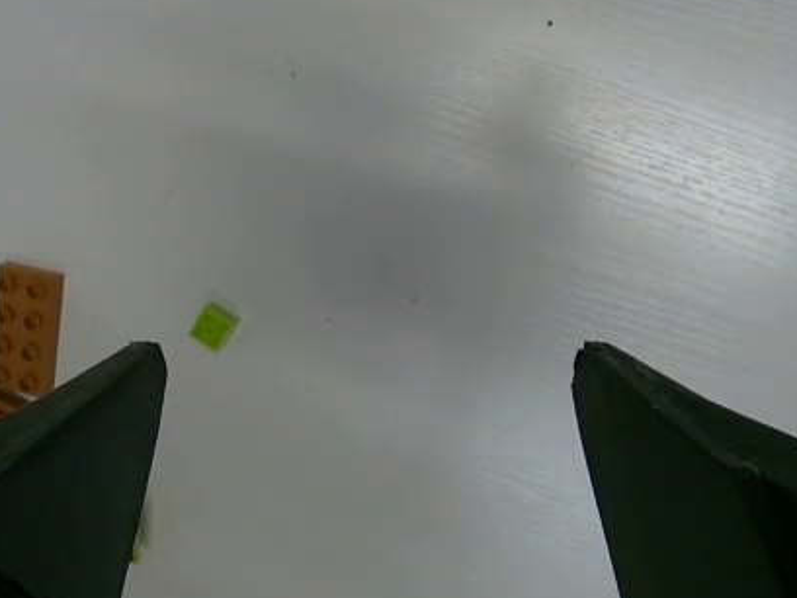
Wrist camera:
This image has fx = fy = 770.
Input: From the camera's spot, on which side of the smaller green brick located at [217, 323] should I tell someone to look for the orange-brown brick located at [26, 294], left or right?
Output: Left
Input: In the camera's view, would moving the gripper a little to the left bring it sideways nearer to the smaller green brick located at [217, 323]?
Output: Yes
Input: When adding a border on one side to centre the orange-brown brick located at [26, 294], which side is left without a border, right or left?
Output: Right
